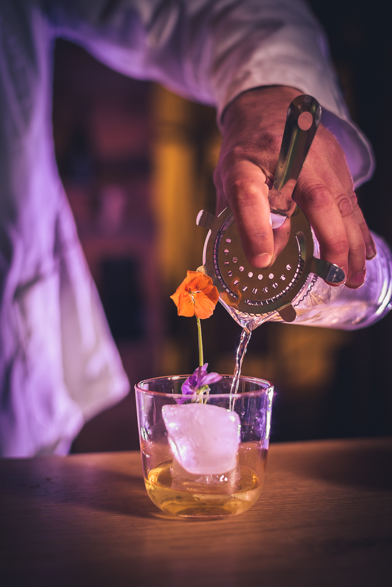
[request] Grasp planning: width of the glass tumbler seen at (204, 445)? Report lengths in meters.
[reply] 0.083
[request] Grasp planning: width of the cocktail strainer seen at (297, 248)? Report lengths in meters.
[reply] 0.100
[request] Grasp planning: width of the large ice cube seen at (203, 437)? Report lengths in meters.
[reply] 0.056
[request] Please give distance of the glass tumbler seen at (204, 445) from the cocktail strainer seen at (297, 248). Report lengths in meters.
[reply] 0.137
